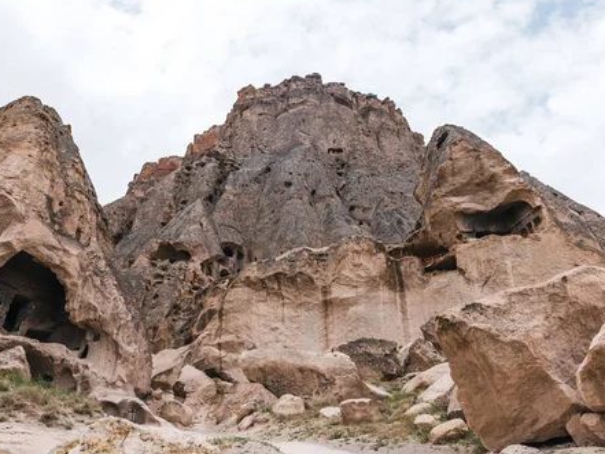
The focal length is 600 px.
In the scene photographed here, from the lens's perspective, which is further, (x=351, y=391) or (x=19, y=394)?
(x=351, y=391)

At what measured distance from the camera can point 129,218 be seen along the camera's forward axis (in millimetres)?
52775

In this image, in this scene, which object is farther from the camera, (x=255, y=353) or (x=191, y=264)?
(x=191, y=264)

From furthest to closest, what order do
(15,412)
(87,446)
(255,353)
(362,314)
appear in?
1. (362,314)
2. (255,353)
3. (15,412)
4. (87,446)

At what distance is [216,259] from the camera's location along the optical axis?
3887 cm

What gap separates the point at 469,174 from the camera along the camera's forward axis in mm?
23939

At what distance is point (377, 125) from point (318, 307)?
139 ft

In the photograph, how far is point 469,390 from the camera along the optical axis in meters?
8.59

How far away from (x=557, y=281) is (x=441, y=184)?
1606 cm

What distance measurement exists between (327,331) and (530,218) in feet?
29.6

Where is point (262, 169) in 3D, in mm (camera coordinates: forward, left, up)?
(51576, 3456, 4984)

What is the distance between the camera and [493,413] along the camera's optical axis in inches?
330

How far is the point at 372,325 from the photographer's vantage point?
2222 cm

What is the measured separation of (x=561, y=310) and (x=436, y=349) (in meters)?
11.4

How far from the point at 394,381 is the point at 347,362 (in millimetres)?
1615

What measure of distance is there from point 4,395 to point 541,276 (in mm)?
18218

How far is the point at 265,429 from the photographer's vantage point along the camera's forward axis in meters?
13.7

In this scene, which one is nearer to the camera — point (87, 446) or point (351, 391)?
point (87, 446)

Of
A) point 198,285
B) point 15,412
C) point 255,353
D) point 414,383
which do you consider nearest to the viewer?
point 15,412

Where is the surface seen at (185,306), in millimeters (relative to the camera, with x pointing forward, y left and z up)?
(29432, 5788, -3946)

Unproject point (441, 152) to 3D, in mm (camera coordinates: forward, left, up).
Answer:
(25030, -5686, 3056)

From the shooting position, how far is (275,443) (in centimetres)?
1162

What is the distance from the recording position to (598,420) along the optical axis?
7.34 m
